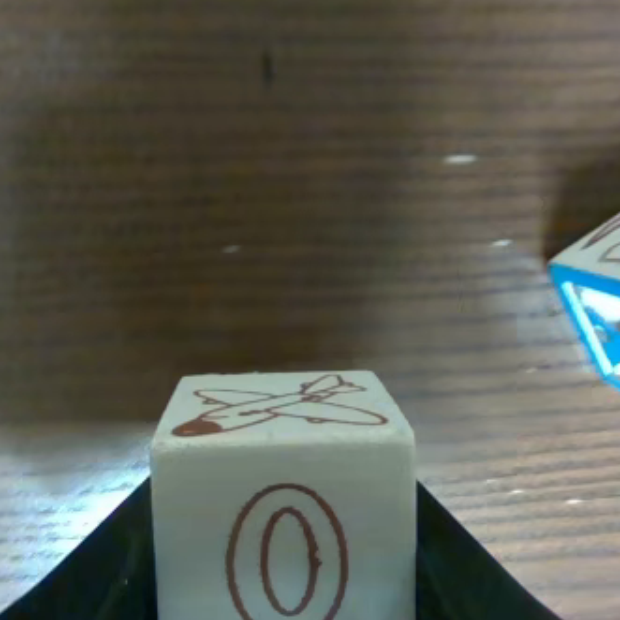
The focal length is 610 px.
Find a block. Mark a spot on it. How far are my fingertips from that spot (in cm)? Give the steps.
Where the fingertips would meet: pixel (275, 506), depth ≈ 9.5 cm
Block: pixel (283, 448), depth ≈ 7.1 cm
Ahead = object depth - fingertip depth = 7.1 - 9.5 = -2.4 cm
Right of the fingertips ≈ 0.1 cm
Down from the fingertips ≈ -1.5 cm
Distance = √(ahead² + right² + down²) = √((-2.4)² + 0.1² + (-1.5)²) = 2.8 cm
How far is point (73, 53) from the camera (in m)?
0.099
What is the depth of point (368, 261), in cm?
11.2
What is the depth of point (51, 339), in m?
0.106
